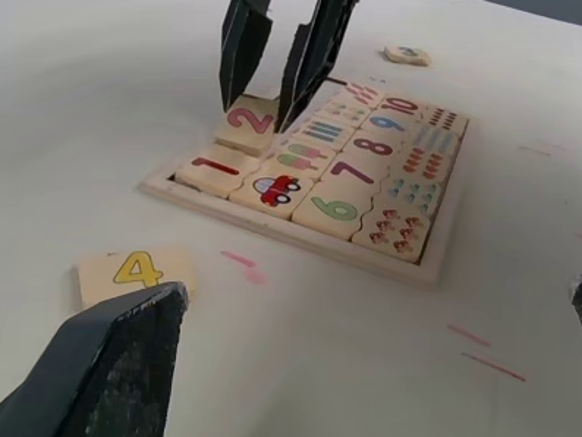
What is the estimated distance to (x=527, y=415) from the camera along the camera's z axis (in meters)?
0.174

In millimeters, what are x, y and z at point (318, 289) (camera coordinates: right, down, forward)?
(10, 26, 209)

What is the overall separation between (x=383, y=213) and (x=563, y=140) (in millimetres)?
198

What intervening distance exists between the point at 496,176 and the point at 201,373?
213mm

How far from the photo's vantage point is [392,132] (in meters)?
0.329

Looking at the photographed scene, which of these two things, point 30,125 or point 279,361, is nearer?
point 279,361

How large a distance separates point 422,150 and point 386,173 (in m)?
0.044

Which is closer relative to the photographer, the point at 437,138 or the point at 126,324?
the point at 126,324

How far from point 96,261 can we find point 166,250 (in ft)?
0.080

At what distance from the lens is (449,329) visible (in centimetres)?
20.2

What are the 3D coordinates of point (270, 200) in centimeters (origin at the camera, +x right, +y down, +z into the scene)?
(-0.8, -0.8, 24.6)

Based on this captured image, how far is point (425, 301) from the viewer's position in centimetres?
21.4

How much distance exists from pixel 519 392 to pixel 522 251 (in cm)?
9.0

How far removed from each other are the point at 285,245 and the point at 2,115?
151 millimetres

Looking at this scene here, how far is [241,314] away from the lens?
19.1 centimetres

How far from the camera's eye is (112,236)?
214mm

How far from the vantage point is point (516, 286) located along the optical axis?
0.231 m

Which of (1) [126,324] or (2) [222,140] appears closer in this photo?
(1) [126,324]

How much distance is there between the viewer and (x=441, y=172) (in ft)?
0.981

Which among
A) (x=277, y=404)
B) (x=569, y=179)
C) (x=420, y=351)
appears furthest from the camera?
(x=569, y=179)

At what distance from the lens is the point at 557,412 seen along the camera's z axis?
0.580 ft

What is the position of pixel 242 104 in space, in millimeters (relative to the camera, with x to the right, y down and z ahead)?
(-24, -57, 295)

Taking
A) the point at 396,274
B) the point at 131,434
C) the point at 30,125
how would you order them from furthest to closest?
the point at 30,125, the point at 396,274, the point at 131,434
